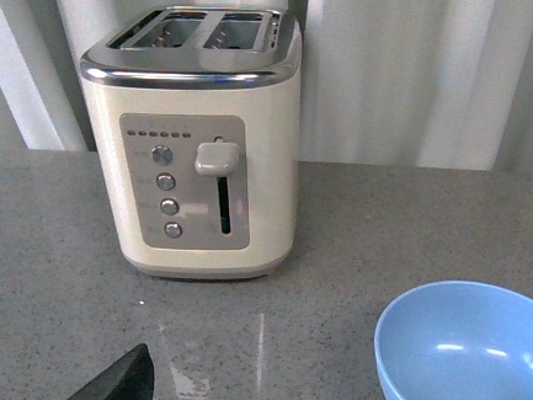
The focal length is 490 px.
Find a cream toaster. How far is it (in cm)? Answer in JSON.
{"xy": [191, 90], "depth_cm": 32.1}
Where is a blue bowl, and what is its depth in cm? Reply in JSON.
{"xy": [470, 352], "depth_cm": 34.8}
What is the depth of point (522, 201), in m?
0.575
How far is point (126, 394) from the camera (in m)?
0.085
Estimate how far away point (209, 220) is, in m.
0.374
